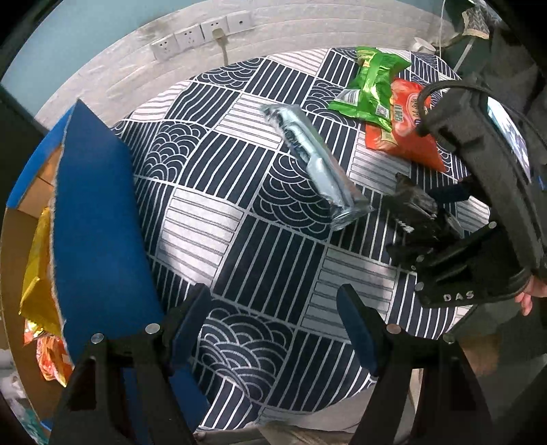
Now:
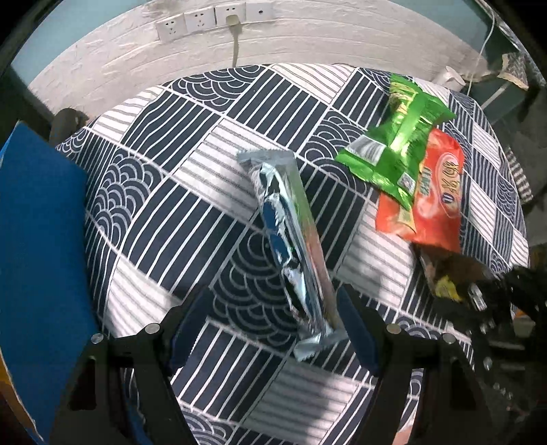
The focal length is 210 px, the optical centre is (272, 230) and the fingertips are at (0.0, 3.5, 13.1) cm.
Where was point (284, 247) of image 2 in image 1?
[306, 151]
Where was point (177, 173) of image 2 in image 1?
[217, 128]
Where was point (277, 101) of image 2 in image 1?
[278, 78]
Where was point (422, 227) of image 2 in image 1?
[401, 142]
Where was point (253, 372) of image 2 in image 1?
[302, 261]
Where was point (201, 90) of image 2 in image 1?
[221, 78]
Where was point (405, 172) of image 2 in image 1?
[379, 104]
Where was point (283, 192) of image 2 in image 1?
[297, 120]
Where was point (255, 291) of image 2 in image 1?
[291, 192]
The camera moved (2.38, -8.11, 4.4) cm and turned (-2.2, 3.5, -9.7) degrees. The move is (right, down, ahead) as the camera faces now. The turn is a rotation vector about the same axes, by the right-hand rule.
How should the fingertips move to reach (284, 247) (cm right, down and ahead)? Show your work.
Match in image 1: (306, 151)
Lens distortion: small
Without the rotation = (306, 151) rotated by (2.2, -3.5, 9.7) degrees = (307, 148)
Shift in y = 148 - 247 = -99 px
Pixels from centre = 148 - 230 = -82 px
Depth = (focal length * move down - pixels from centre * move ahead) / shift = (210 * (-8.11) - (-82) * 4.4) / (-99) = (-1703.1 - (-360.8)) / (-99) = -1342.3 / (-99) = 13.6 cm
Right of the camera = (x - centre x) * depth / focal length = (284 - 272) * 13.6 / 210 = 0.8 cm
Down from the camera = (y - centre y) * depth / focal length = (247 - 230) * 13.6 / 210 = 1.1 cm
From the fingertips = (right, down, depth) - fingertips = (0.8, 1.1, 13.6) - (0.0, 3.5, 13.1) = (0.8, -2.4, 0.5) cm
If I closed now, would that point be between the fingertips? no
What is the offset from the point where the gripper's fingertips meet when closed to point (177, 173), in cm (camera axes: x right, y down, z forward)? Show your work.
Match in image 1: (217, 128)
Lens distortion: too large to triangulate
Depth ~ 14.6 cm
Right of the camera ~ -7.3 cm
Down from the camera ~ -4.4 cm
From the fingertips = (right, down, depth) - fingertips = (-7.3, -4.4, 14.6) - (0.0, 3.5, 13.1) = (-7.3, -7.9, 1.5) cm
If I closed now, would that point be between the fingertips? no
